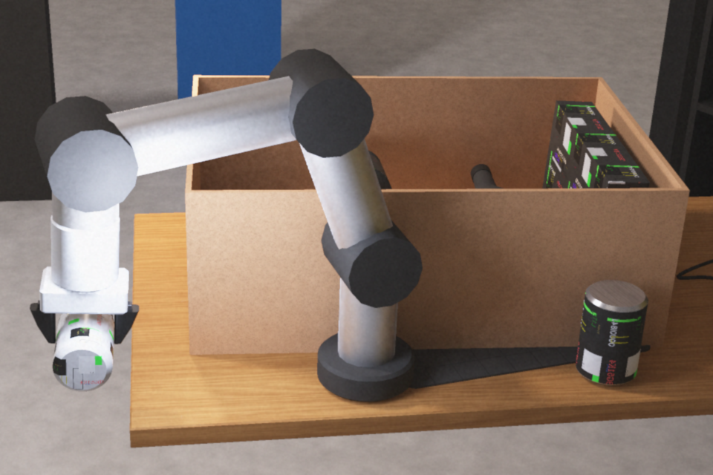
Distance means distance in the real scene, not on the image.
The distance separating point 545,250 and point 616,335 is roughly 0.13 m.
Measured from the camera, the can at 611,332 is 1.48 m away.
Compared with point 693,295, point 676,150 is farther from the lens by 1.41 m.
